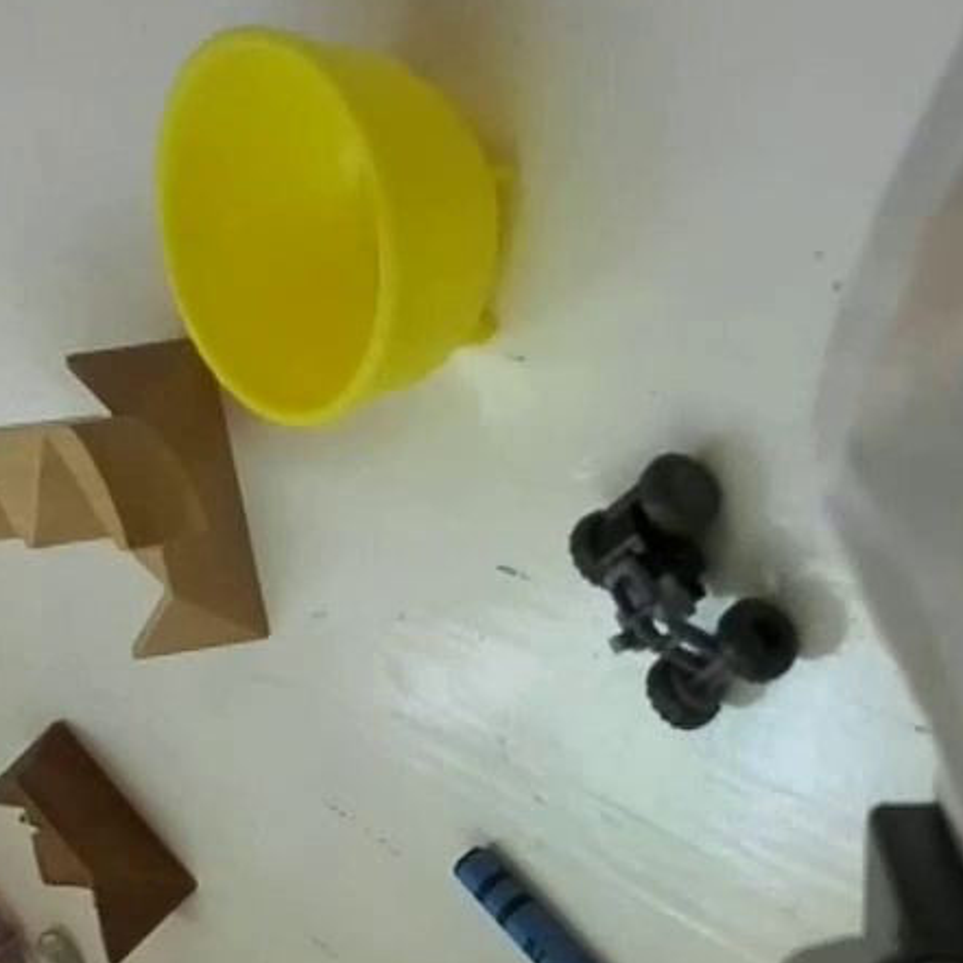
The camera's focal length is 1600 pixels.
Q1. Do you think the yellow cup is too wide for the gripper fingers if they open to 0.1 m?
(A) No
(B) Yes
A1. (A)

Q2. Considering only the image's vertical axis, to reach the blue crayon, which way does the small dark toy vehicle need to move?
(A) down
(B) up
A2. (A)

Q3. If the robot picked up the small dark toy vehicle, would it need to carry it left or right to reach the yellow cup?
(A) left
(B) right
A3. (A)

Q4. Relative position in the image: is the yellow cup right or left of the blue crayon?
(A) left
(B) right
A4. (A)

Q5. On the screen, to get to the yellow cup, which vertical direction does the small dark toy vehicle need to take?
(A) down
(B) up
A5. (B)

